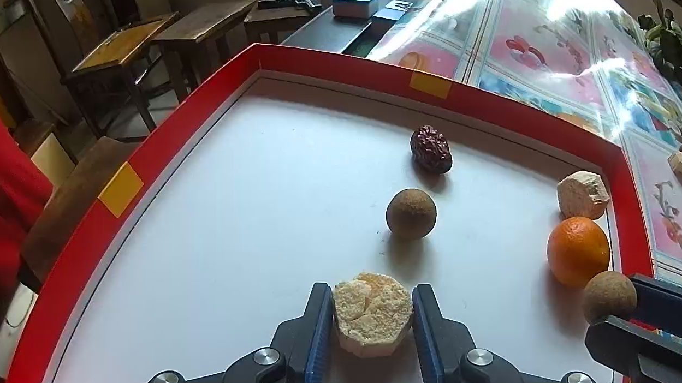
- For my lab report, what is the width of the wrinkled date at x=430, y=149 in meters?
- 0.020 m.
- At what distance from the camera does the red tray at x=118, y=197 appear?
A: 0.135 m B: 0.266 m
- A
- Which sits further from the lens, the pale crumbly chunk at x=371, y=316 or the pale block at x=582, y=195?
A: the pale block B: the pale crumbly chunk
- A
- How far off is the wrinkled date at x=430, y=149 from whoever took this picture?
A: 0.247 m B: 0.113 m C: 0.167 m D: 0.077 m
- C
